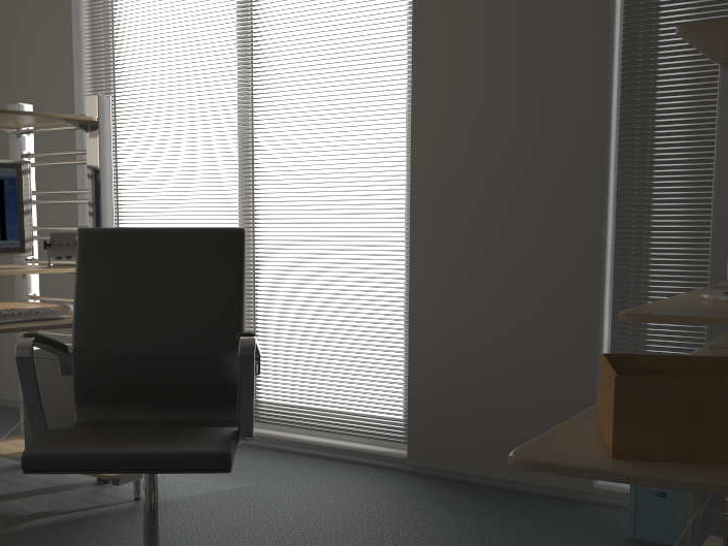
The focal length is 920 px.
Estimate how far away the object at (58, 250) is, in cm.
362.8
